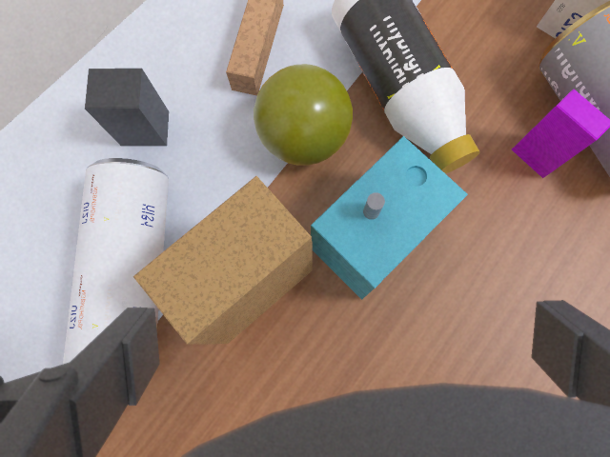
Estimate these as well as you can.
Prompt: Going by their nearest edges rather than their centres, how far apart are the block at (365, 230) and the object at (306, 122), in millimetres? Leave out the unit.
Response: 32

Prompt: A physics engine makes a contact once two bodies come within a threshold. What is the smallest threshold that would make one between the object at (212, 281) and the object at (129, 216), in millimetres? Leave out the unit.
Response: 15

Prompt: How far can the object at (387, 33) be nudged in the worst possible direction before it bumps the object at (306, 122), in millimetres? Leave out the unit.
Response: 21

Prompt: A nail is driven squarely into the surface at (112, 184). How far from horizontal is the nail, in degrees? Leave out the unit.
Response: 88

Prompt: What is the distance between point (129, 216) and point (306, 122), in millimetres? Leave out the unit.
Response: 123

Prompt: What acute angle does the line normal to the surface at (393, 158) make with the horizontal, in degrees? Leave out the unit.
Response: 90

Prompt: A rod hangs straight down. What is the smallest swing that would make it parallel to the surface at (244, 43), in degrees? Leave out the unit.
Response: 90

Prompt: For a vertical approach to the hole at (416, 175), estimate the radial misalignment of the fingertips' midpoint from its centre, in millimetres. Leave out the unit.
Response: 103

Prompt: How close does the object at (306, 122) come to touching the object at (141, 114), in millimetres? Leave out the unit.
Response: 68

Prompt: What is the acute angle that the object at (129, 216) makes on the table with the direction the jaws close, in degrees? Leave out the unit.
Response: 88

